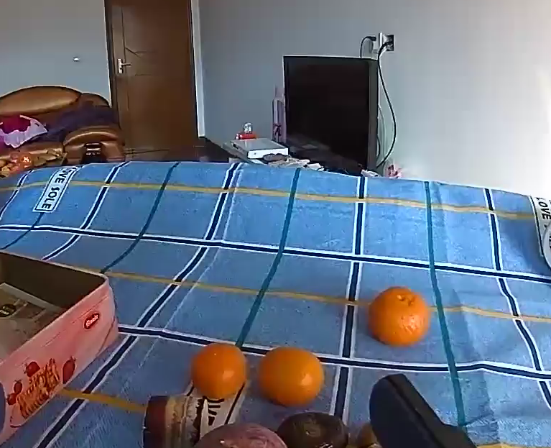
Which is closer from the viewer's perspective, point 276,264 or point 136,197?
point 276,264

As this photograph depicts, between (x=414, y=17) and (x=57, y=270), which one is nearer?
(x=57, y=270)

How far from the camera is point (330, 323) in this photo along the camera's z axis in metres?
0.34

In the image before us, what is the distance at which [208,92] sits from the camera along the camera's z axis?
428.7 centimetres

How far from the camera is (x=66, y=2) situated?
3.57m

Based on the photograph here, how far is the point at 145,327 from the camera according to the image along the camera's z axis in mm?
322

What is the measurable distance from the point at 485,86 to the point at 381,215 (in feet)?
3.58

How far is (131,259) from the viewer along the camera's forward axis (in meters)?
0.43

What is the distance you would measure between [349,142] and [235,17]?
2029mm

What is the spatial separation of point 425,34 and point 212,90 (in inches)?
117.62

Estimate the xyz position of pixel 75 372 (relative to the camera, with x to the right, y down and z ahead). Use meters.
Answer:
(-0.132, 0.100, 0.263)

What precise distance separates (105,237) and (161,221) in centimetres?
6.6

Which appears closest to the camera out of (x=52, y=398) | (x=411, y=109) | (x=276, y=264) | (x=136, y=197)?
(x=52, y=398)

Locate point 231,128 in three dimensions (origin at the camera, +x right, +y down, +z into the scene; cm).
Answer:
(-36.7, -83.7, 380.6)

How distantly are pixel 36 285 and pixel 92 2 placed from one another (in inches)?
170.13

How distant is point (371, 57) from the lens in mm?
1757

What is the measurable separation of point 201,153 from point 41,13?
2.16 m

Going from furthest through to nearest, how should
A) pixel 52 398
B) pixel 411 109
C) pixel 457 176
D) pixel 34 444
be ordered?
pixel 411 109 → pixel 457 176 → pixel 52 398 → pixel 34 444

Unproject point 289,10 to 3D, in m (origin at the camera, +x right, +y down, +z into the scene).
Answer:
(0.129, -1.273, 2.439)

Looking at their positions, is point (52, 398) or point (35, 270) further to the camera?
point (35, 270)

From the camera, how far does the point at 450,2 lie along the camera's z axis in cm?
132.3

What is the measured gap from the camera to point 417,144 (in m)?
1.66

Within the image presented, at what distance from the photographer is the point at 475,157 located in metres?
1.39
